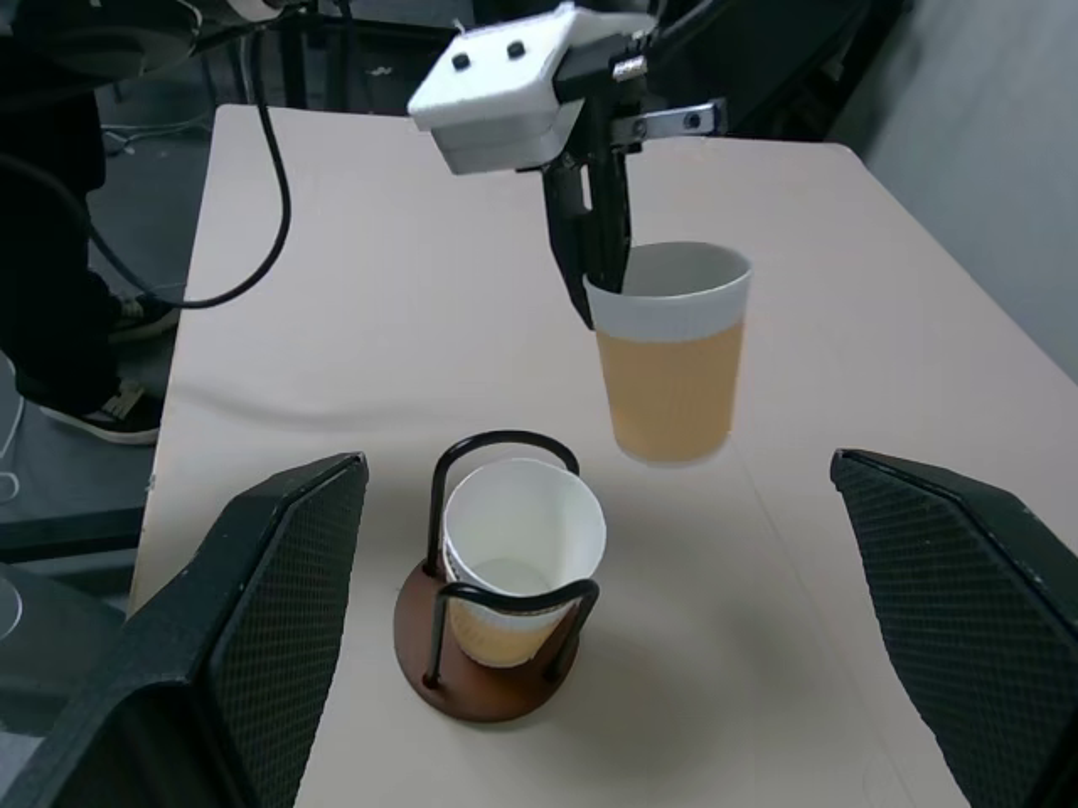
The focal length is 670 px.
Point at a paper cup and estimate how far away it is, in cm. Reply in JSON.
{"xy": [671, 350], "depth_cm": 27.3}
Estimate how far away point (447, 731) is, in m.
0.33
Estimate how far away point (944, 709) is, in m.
0.08
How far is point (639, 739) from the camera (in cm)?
34.0
